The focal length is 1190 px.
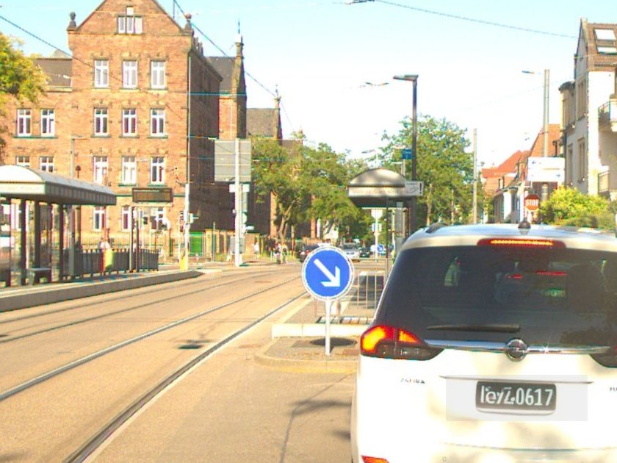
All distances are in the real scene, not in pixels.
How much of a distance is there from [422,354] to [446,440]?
1.38 ft

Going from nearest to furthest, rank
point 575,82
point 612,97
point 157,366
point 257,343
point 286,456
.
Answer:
point 286,456 → point 157,366 → point 257,343 → point 612,97 → point 575,82

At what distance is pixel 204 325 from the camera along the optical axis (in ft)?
74.5

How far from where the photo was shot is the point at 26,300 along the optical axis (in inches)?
1116

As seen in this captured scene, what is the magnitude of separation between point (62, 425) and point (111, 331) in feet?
35.5

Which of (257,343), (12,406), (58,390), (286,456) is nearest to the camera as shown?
(286,456)

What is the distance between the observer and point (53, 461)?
874cm

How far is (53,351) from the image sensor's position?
17495 mm

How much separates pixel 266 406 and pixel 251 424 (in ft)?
3.76

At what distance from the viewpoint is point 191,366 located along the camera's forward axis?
15.8 m

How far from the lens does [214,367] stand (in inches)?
591

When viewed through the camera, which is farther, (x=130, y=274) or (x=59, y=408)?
(x=130, y=274)

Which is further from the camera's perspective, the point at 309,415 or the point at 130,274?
the point at 130,274

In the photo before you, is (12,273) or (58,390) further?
(12,273)

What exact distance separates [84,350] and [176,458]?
905 cm

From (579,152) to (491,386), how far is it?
214 feet

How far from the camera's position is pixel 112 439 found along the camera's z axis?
9726mm

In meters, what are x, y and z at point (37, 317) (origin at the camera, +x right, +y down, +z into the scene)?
(-5.57, 1.69, 25.58)

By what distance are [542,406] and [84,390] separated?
8.02m

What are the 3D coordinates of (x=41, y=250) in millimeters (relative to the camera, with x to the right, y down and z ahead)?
(-8052, 542, 37589)

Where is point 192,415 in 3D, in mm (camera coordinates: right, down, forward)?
(-1027, 1572, 10846)

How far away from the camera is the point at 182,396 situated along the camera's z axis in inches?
484

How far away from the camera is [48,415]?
36.4 feet
